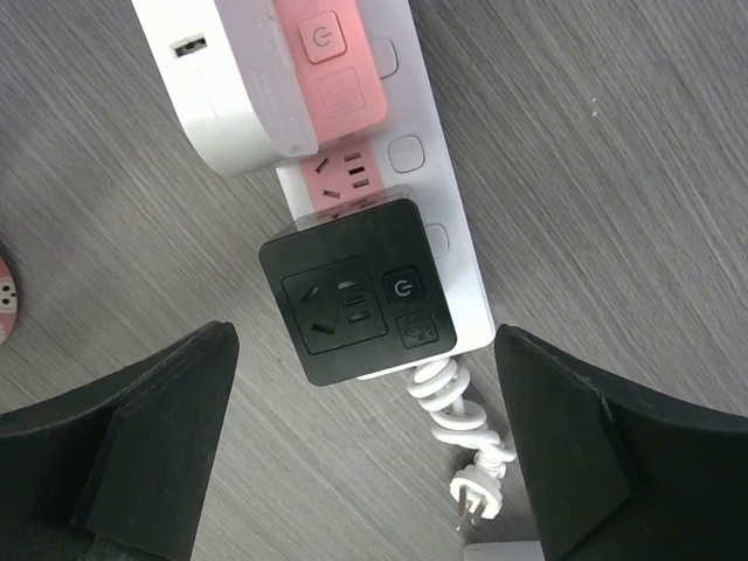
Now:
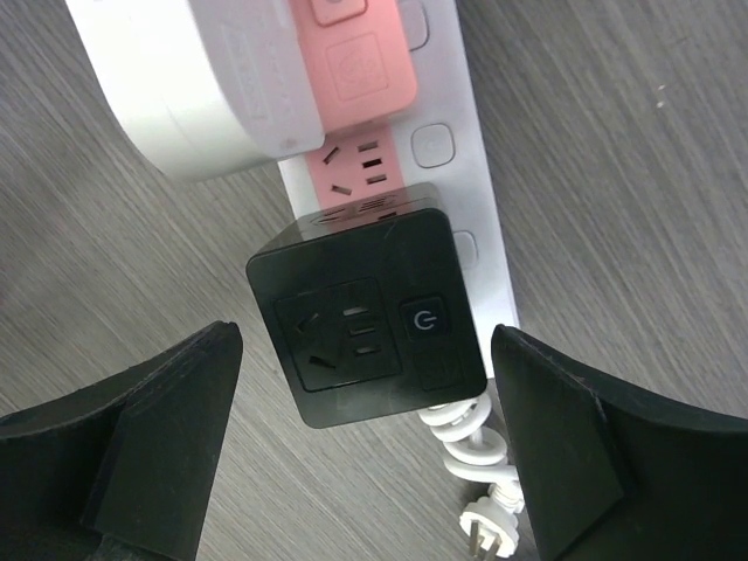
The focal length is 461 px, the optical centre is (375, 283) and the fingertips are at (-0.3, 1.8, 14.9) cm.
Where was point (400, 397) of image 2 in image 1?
[387, 355]
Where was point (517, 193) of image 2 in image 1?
[481, 192]
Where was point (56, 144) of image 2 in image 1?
[83, 167]
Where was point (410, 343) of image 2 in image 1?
[393, 308]
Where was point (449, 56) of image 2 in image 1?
[415, 80]
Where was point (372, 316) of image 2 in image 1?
[361, 288]
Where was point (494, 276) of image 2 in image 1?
[464, 261]
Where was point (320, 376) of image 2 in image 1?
[321, 341]
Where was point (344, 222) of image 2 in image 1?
[335, 216]
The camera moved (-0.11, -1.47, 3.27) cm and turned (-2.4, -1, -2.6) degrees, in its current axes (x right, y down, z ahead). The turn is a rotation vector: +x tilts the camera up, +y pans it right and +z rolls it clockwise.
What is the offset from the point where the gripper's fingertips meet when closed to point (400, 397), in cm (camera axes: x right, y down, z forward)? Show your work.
In image 1: (387, 355)
Lens distortion: small
With the camera's turn undone = (387, 355) rotated by (2.4, 1, 2.6) degrees = (392, 336)
Parallax in y = 336 - 397 = -61 px
Pixels from centre = 336 - 283 = 53 px
Depth = (focal length × move down - pixels from centre × move ahead) / parallax = (461 × (-1.47) - 53 × 3.27) / (-61) = (-677.67 - 173.31) / (-61) = -850.98 / (-61) = 14.0 cm
Right of the camera = (x - centre x) × depth / focal length = (400 - 375) × 14.0 / 461 = 0.8 cm
Down from the camera = (y - centre y) × depth / focal length = (397 - 283) × 14.0 / 461 = 3.5 cm
Offset = (right, down, depth) - fingertips = (0.8, 3.5, 14.0) - (-0.3, 1.8, 14.9) = (1.1, 1.7, -0.9) cm
Is that point where the fingertips would close? yes
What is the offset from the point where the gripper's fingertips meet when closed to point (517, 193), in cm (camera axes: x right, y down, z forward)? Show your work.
In image 1: (481, 192)
Lens distortion: small
With the camera's turn undone = (481, 192) rotated by (2.4, 1, 2.6) degrees = (495, 177)
Parallax in x = 495 - 517 = -22 px
Pixels from centre = 495 - 375 = 120 px
Depth = (focal length × move right - pixels from centre × move ahead) / parallax = (461 × (-0.11) - 120 × 3.27) / (-22) = (-50.71 - 392.4) / (-22) = -443.11 / (-22) = 20.1 cm
Right of the camera = (x - centre x) × depth / focal length = (517 - 375) × 20.1 / 461 = 6.2 cm
Down from the camera = (y - centre y) × depth / focal length = (193 - 283) × 20.1 / 461 = -3.9 cm
Offset = (right, down, depth) - fingertips = (6.2, -3.9, 20.1) - (-0.3, 1.8, 14.9) = (6.5, -5.7, 5.2) cm
Is that point where the fingertips would close? no
